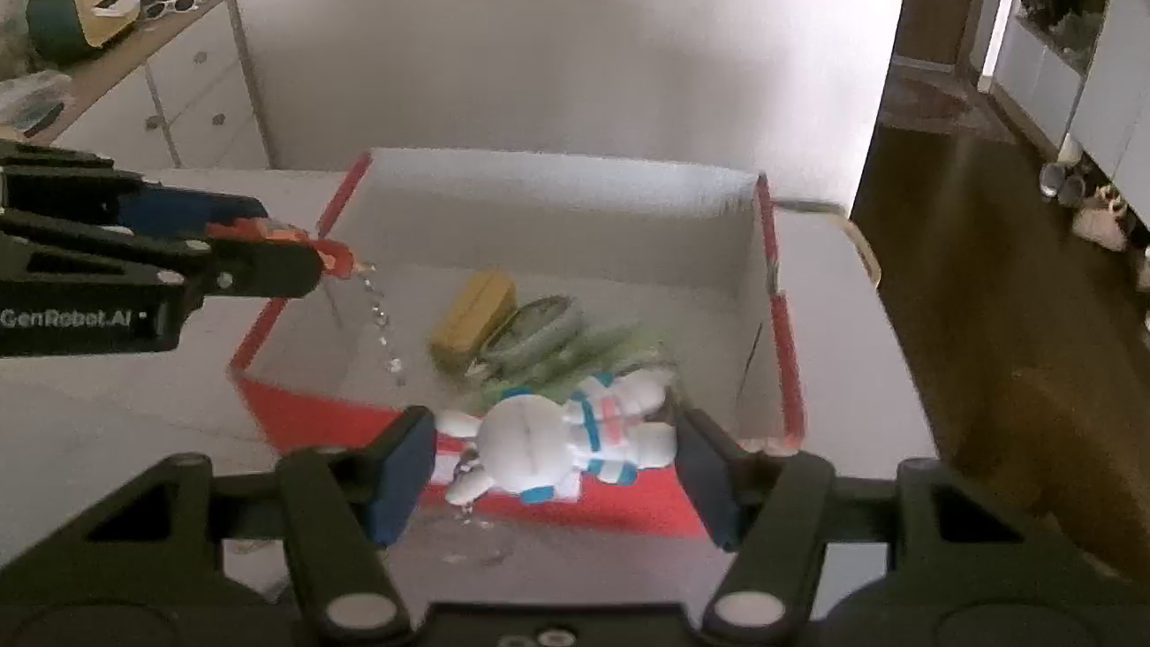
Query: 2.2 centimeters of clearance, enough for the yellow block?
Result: nope
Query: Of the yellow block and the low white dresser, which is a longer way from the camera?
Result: The farther one is the low white dresser.
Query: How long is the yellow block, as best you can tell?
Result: Probably 7.9 centimeters.
